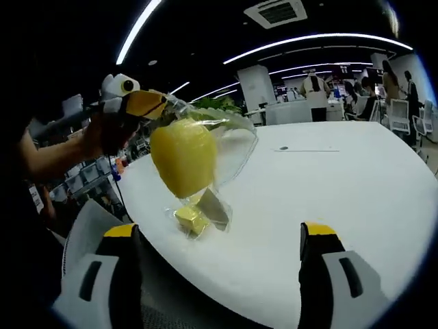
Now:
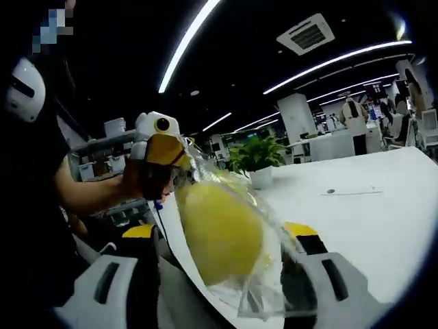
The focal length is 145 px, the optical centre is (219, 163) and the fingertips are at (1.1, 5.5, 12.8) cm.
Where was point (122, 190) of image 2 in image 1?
[83, 147]
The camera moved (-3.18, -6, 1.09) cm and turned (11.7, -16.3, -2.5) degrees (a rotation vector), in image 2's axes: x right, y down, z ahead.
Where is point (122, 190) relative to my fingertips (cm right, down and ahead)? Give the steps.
In image 1: (83, 147)
Lens distortion: too large to triangulate
Depth ~ 22.5 cm
Right of the camera ~ -18.5 cm
Down from the camera ~ 5.1 cm
From the fingertips = (right, down, depth) - fingertips = (-18.5, 5.1, 22.5) - (1.1, 5.5, 12.8) = (-19.6, -0.4, 9.7) cm
Would the fingertips close on that exact spot? no
